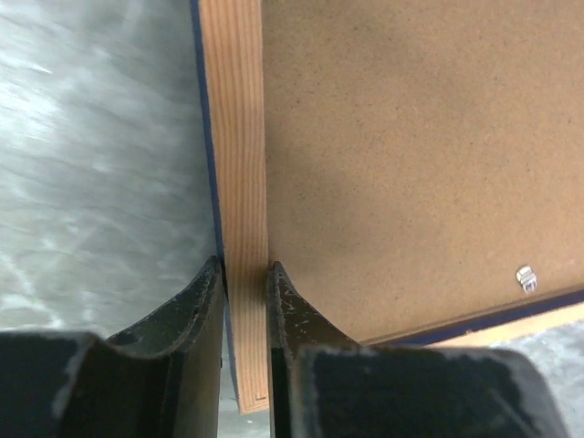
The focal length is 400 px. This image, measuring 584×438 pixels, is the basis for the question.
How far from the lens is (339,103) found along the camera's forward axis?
130 mm

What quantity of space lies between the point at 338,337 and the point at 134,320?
10.7cm

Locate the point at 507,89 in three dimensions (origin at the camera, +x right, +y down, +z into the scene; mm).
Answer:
(81, -49, 153)

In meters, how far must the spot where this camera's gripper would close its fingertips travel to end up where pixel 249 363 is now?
0.053

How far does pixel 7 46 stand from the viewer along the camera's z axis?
9.6 cm

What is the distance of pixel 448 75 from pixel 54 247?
0.486 ft

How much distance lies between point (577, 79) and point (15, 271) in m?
0.224

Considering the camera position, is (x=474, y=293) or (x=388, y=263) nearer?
(x=388, y=263)

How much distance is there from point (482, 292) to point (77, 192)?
195 millimetres

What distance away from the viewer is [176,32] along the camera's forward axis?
0.108 m

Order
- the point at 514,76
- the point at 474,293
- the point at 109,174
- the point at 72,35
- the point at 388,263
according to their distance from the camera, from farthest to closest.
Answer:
1. the point at 474,293
2. the point at 388,263
3. the point at 514,76
4. the point at 109,174
5. the point at 72,35

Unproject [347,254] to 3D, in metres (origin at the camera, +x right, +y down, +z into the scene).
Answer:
(0.023, 0.015, 0.165)

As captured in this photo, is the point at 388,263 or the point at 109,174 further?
the point at 388,263

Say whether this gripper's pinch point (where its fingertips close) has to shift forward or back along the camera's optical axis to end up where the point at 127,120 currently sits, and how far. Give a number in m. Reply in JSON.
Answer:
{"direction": "back", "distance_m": 0.033}

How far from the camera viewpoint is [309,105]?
126 mm

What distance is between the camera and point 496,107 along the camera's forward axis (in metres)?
0.155

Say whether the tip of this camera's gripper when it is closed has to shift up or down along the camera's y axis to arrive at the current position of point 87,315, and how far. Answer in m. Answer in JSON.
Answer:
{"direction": "down", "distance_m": 0.019}

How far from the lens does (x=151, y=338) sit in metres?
0.073

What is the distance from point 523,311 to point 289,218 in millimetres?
162

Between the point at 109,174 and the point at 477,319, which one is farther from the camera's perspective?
the point at 477,319

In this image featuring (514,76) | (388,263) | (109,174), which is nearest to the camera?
(109,174)

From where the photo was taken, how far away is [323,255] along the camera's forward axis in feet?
0.526

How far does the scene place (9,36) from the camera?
0.095m

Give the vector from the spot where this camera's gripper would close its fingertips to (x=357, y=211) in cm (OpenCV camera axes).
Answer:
(4.1, -2.1, 0.6)

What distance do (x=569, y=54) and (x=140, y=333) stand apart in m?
0.179

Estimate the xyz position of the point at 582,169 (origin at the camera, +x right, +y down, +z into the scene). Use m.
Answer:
(0.134, -0.023, 0.190)

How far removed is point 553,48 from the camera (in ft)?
0.498
